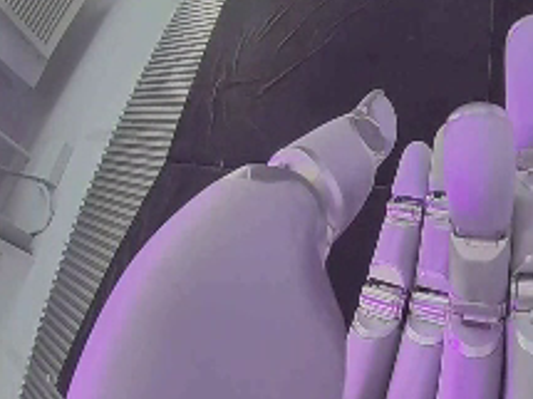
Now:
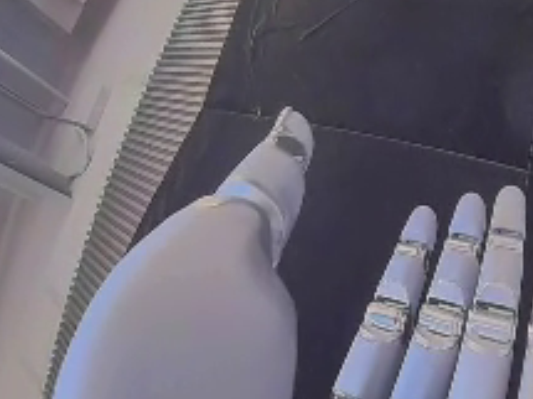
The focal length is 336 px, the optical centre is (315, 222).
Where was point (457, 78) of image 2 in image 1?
[409, 119]
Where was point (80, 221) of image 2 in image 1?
[42, 278]
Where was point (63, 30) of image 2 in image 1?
[26, 85]
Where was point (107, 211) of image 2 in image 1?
[70, 268]
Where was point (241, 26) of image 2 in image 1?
[203, 81]
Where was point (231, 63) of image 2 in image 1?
[193, 117]
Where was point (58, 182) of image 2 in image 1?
[19, 238]
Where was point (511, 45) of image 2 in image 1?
[459, 85]
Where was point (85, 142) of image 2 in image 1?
[47, 198]
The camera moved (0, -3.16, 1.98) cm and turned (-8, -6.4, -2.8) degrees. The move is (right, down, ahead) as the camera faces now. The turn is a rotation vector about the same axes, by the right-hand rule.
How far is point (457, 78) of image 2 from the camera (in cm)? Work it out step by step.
In image 1: (409, 119)
Lens distortion: too large to triangulate
Estimated depth ≈ 77.4 cm
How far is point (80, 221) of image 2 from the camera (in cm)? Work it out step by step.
In image 1: (42, 278)
Lens distortion: too large to triangulate
Estimated depth ≈ 141.3 cm
